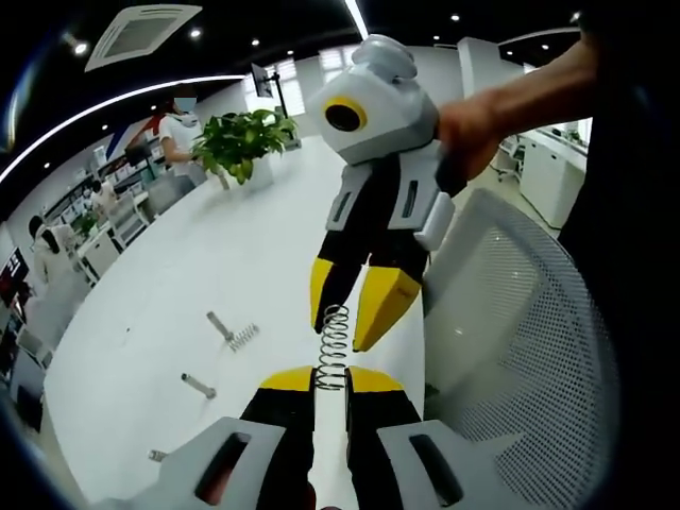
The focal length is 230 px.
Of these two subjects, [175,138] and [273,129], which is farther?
[175,138]

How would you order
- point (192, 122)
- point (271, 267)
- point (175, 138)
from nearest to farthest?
point (271, 267) < point (175, 138) < point (192, 122)

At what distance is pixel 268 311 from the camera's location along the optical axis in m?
0.330

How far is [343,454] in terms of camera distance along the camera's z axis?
16.6 cm

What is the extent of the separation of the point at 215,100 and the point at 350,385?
6.724m

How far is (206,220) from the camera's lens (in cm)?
67.1

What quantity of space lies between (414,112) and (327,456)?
292 mm

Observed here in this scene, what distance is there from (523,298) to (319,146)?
4.444 ft

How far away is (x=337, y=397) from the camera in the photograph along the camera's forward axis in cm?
21.7

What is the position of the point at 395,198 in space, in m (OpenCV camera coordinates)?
(0.041, -0.045, 0.143)

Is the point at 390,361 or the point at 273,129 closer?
the point at 390,361

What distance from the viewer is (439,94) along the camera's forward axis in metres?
3.198

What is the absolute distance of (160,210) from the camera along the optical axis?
7.107ft

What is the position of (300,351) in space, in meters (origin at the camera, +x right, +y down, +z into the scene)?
(-0.044, 0.110, 0.270)

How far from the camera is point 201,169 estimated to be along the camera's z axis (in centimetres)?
123.0

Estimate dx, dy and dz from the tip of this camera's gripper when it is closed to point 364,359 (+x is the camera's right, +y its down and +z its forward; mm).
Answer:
(33, 53, 132)

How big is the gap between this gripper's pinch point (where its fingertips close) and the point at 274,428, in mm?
67

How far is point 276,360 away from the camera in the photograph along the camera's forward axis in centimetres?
26.3

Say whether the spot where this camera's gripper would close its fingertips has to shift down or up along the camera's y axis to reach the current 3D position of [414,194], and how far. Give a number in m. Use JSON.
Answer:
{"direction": "up", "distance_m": 0.099}

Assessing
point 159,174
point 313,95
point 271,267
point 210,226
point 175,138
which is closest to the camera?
point 313,95

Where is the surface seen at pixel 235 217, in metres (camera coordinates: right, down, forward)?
(-0.302, -0.146, 0.628)

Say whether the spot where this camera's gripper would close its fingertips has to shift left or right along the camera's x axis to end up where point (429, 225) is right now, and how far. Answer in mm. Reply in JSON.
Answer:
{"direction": "right", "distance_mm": 45}

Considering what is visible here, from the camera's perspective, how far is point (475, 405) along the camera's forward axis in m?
0.180

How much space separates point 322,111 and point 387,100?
41 mm

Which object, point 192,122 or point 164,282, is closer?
point 164,282

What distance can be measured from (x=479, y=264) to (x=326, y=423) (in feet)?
0.830

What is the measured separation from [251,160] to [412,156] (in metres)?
0.710
